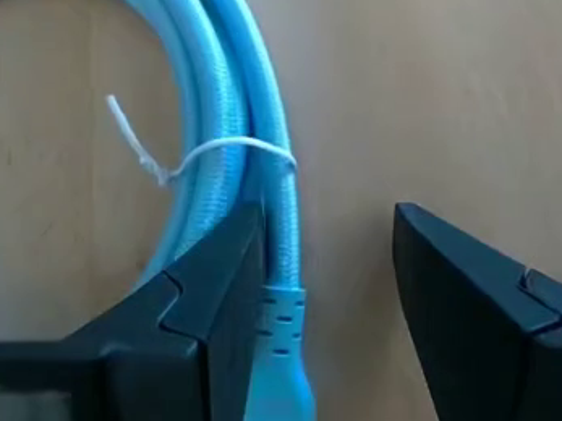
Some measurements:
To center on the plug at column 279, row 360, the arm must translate left.
